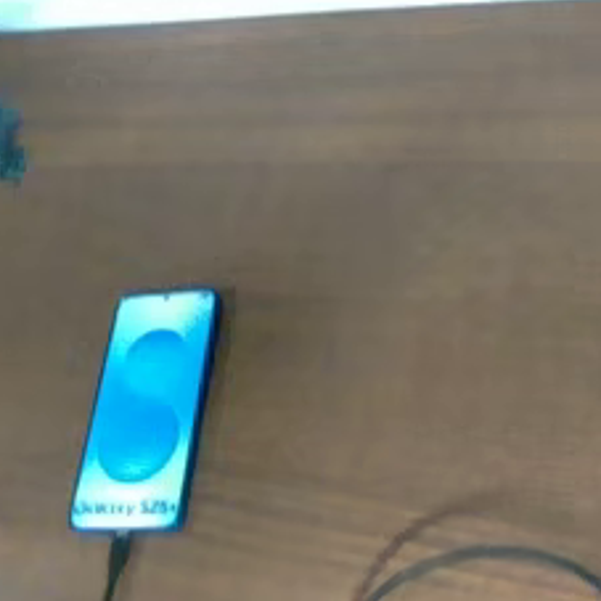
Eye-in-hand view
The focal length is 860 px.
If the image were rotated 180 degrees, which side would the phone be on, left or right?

Right

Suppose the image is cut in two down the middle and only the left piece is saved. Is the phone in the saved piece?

Yes

